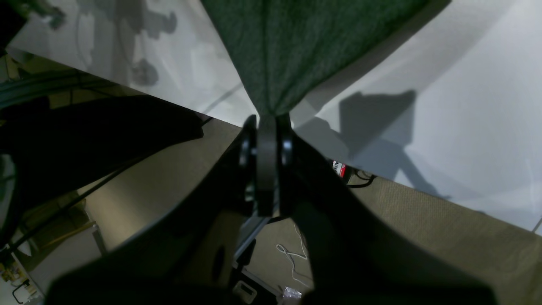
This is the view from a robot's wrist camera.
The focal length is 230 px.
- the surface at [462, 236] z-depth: 33 inches
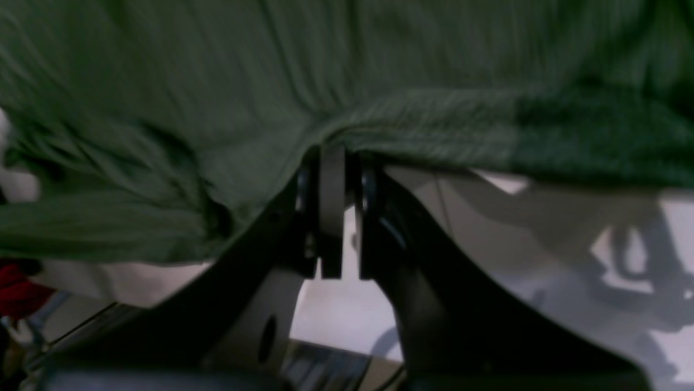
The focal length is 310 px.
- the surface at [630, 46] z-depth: 4 inches
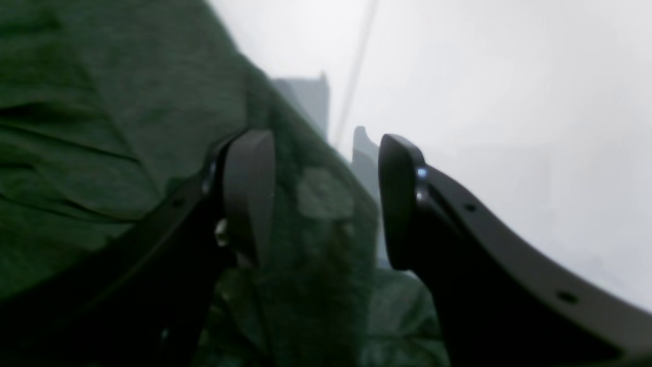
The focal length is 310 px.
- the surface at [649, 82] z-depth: 6 inches
